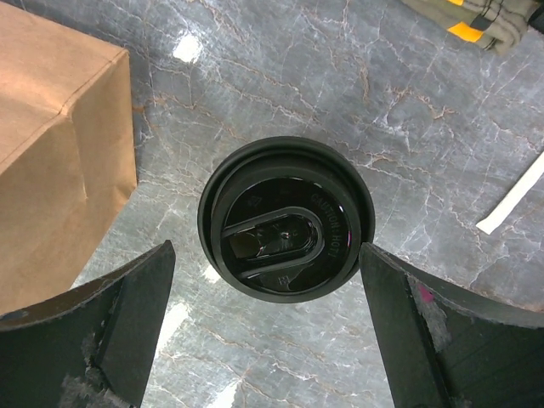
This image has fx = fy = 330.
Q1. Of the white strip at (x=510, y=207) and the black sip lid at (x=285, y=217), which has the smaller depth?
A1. The black sip lid is nearer the lens.

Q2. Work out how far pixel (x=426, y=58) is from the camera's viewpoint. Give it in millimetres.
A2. It's about 220 millimetres away.

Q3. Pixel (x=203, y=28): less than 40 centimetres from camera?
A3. yes

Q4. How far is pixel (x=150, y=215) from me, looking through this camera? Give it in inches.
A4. About 10.6 inches from the camera.

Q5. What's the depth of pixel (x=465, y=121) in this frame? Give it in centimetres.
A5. 23.3 centimetres.

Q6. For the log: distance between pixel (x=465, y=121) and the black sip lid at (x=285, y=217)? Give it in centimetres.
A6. Looks like 16.5 centimetres.

